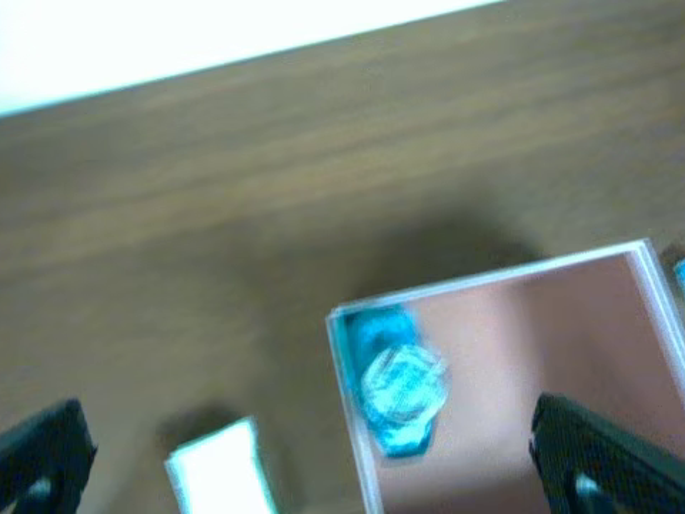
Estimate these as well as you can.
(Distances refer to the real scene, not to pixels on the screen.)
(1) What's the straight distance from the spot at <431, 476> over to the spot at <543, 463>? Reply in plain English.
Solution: The Euclidean distance from the spot at <431, 476> to the spot at <543, 463> measures 10.8 inches.
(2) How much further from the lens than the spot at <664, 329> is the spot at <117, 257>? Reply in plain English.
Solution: Behind the spot at <664, 329>, at a greater camera distance, sits the spot at <117, 257>, by 3.8 inches.
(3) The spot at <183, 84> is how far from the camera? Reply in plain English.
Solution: Seen from the camera, the spot at <183, 84> lies at a depth of 16.3 inches.
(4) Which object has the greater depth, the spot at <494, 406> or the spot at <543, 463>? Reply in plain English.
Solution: Checking the spot at <494, 406> against the spot at <543, 463>, the farther from the camera turns out to be the spot at <494, 406>.
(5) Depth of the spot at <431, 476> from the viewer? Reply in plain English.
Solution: The z-distance from the camera to the spot at <431, 476> is 13.4 inches.
